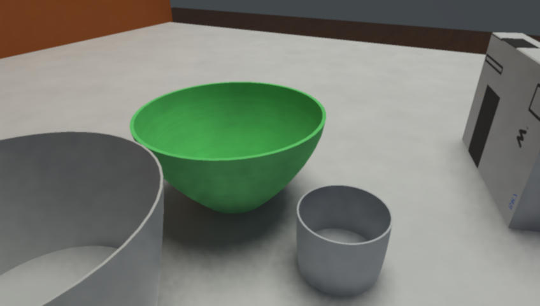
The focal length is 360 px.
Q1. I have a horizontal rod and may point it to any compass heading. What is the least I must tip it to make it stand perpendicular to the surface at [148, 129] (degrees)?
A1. Approximately 20°

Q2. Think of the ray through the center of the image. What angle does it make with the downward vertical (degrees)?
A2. Approximately 61°

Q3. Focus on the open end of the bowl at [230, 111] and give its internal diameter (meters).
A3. Approximately 0.131 m

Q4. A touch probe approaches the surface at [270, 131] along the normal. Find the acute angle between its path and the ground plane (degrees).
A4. Approximately 31°

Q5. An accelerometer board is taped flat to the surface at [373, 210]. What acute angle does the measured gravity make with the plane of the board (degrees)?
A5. Approximately 1°

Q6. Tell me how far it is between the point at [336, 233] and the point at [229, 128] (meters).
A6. Approximately 0.136 m

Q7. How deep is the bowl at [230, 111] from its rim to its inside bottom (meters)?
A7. Approximately 0.069 m

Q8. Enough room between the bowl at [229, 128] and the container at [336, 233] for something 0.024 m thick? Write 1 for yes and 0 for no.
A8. 0

